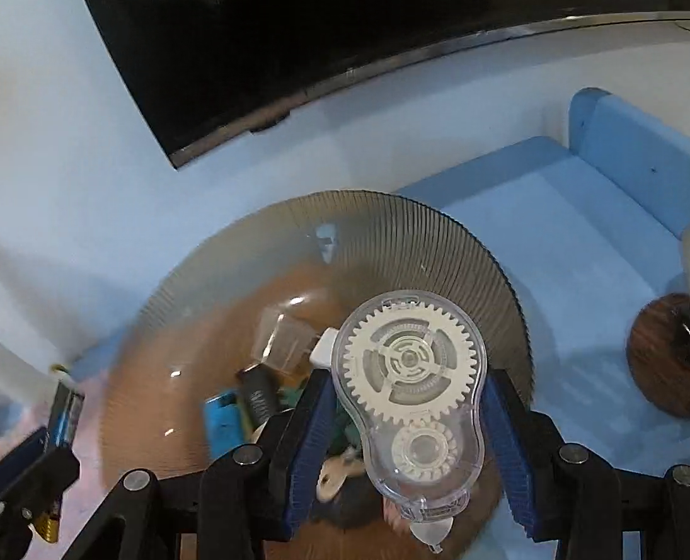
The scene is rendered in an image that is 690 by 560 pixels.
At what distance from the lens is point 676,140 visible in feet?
0.648

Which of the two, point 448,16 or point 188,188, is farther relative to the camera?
point 188,188

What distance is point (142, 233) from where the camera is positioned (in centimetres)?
34.0

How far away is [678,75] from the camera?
1.085ft

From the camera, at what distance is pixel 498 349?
0.168 m

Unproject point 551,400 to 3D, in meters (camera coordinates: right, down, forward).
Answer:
(0.124, 0.075, 0.206)

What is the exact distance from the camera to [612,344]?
0.209m

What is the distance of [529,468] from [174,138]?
22.1 centimetres

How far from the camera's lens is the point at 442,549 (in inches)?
4.68

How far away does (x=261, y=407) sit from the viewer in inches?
9.59

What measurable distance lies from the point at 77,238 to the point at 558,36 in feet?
1.695

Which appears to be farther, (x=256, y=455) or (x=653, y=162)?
(x=653, y=162)

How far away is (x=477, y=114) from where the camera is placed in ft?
1.116

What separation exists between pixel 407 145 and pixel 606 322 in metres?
0.237

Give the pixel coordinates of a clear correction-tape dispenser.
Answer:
(411, 382)

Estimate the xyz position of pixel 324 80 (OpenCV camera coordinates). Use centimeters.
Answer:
(-1.4, -10.8, 19.2)

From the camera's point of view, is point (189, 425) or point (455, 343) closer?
point (455, 343)

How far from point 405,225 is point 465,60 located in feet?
0.617
